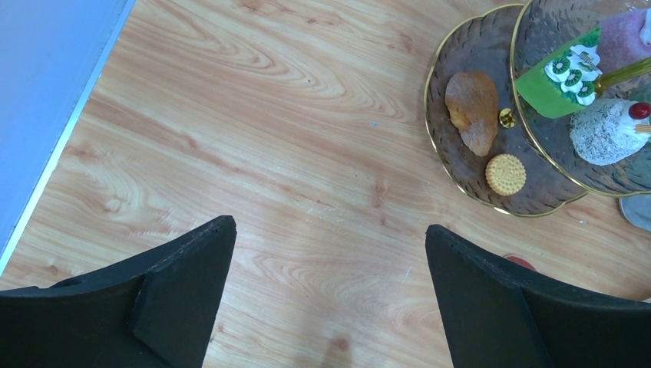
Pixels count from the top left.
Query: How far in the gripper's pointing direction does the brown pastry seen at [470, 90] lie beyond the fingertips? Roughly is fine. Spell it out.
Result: twenty-four centimetres
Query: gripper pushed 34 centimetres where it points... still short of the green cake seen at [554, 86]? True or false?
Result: false
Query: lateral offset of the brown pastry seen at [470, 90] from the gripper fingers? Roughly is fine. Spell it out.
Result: fifteen centimetres right
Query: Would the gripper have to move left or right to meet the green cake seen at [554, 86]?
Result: right
